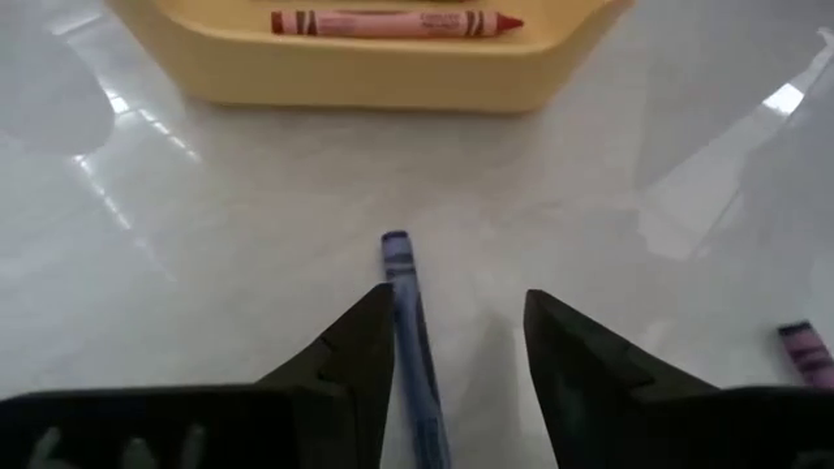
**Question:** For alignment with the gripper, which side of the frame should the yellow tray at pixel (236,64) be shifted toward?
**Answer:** Right.

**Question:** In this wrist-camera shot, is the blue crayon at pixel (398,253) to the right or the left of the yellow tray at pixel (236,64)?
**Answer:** Right.

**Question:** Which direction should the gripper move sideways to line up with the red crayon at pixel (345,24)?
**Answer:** Left.

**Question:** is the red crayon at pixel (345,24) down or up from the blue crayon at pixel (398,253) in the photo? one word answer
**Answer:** Up.

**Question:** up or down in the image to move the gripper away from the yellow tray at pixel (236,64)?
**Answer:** Down.

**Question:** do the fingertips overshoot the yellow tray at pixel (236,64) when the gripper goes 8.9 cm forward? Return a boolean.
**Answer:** True

